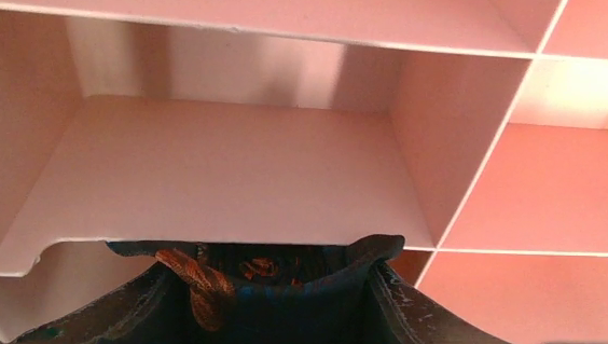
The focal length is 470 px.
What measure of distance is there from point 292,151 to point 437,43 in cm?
7.0

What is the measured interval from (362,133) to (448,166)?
45 millimetres

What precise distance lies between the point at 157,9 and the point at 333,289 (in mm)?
65

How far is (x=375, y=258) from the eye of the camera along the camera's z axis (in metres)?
0.115

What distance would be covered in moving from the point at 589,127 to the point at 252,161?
13.7 cm

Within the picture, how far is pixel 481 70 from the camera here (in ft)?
0.369

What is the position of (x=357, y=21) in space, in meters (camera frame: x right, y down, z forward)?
(0.011, -0.030, 0.094)

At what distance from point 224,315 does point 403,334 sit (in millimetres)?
40

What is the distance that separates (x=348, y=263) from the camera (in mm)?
121

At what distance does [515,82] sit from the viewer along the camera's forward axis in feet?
0.323

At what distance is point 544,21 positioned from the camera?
0.298 ft

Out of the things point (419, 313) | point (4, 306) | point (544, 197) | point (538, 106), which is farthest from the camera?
point (538, 106)

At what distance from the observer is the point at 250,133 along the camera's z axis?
156 millimetres

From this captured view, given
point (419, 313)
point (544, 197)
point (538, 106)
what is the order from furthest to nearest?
point (538, 106), point (544, 197), point (419, 313)

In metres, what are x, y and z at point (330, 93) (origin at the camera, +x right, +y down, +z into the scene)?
(0.009, -0.028, 0.168)

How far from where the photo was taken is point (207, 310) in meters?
0.098

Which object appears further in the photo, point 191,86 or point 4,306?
point 191,86

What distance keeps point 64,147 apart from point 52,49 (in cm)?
2.8

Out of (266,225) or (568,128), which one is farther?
(568,128)

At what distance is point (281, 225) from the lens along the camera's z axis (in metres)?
0.128

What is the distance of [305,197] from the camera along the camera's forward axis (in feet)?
0.451

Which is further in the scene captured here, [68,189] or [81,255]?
[81,255]

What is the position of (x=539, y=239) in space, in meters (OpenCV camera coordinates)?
(0.069, 0.020, 0.136)
